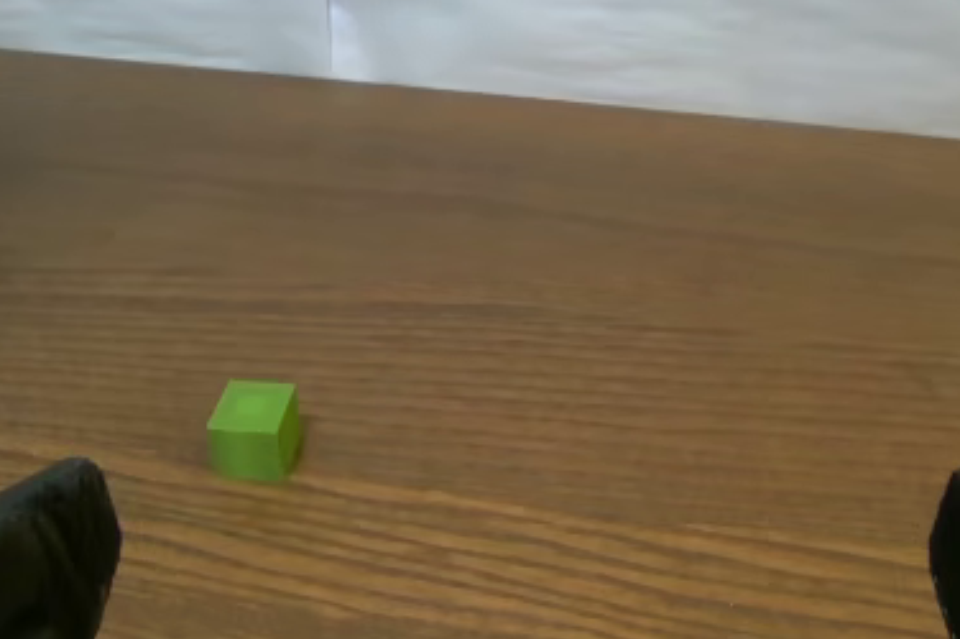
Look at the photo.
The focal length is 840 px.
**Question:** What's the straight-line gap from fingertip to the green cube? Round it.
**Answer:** 23 centimeters from the fingertips.

